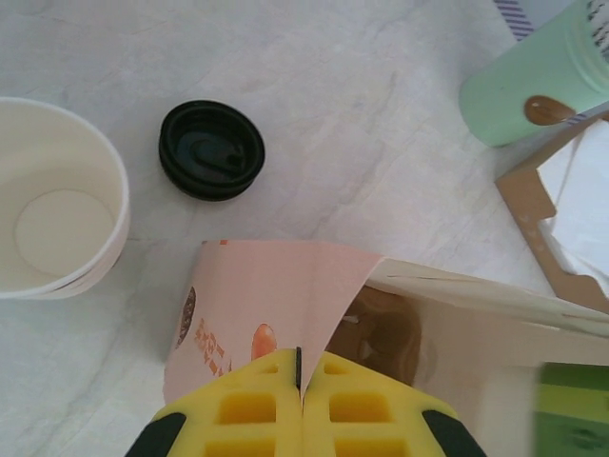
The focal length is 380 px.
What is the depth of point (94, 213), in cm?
26.3
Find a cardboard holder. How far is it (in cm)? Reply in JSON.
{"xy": [542, 224], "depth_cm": 45.1}
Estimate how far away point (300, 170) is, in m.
0.383
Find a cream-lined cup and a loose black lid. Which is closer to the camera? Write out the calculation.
Cream-lined cup: pixel (57, 200), depth ≈ 25.5 cm
Loose black lid: pixel (211, 149), depth ≈ 33.2 cm
Depths: 25.5 < 33.2
Closer to the camera: cream-lined cup
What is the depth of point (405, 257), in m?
0.411
